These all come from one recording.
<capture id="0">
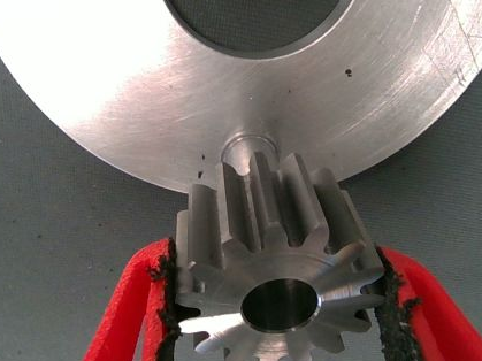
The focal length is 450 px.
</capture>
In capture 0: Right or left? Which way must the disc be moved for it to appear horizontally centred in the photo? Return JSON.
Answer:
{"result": "right"}
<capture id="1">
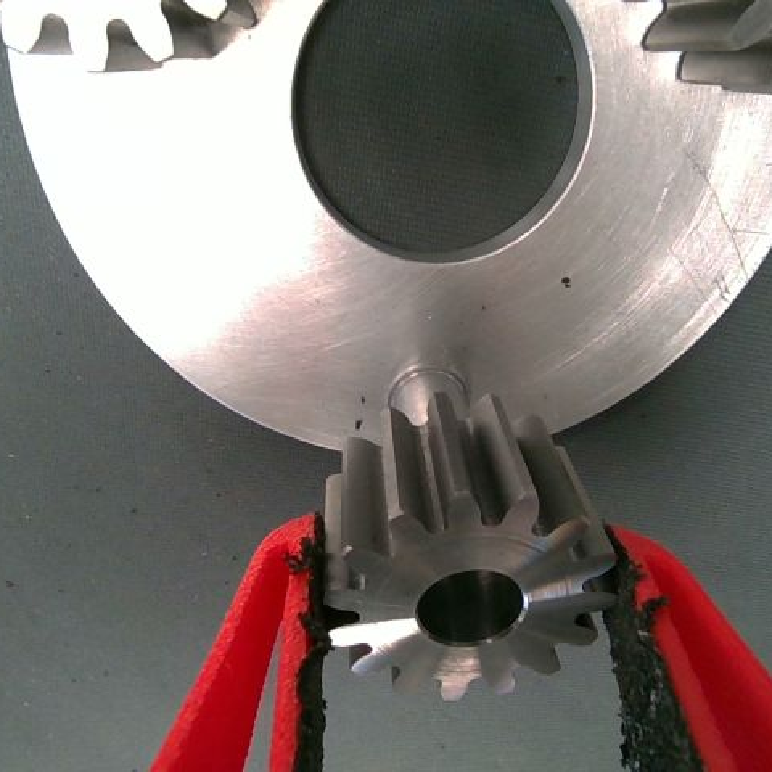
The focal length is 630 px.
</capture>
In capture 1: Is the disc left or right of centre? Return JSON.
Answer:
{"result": "left"}
